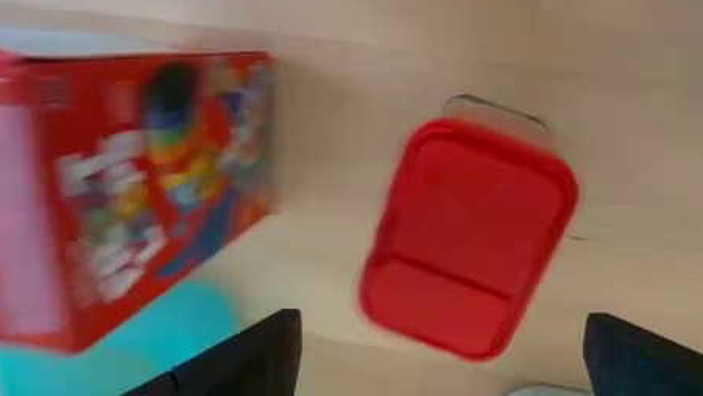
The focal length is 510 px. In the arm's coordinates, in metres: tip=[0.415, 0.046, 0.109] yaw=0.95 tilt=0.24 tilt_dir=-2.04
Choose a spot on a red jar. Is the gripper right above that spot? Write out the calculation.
Red jar: at (471, 239)
Where the gripper would land: (460, 269)
Offset right in the picture ~ 0.002 m
Offset up in the picture ~ 0.009 m
Picture right, in the arm's axes = (cos(yaw), sin(yaw)) = (cos(0.95), sin(0.95)) = (0.582, 0.813)
Picture up, in the arm's axes = (-sin(yaw), cos(yaw)) = (-0.813, 0.582)
Move = offset right * picture right + offset up * picture up = 0.002 * (0.582, 0.813) + 0.009 * (-0.813, 0.582) = (-0.006, 0.007) m
Goal = tip + move = (0.415, 0.046) + (-0.006, 0.007) = (0.409, 0.053) m
Distance to move = sqrt((-0.006)**2 + 0.007**2) = 0.009 m
Lined up (within 0.02 m)? 0.009 < 0.02, so yes
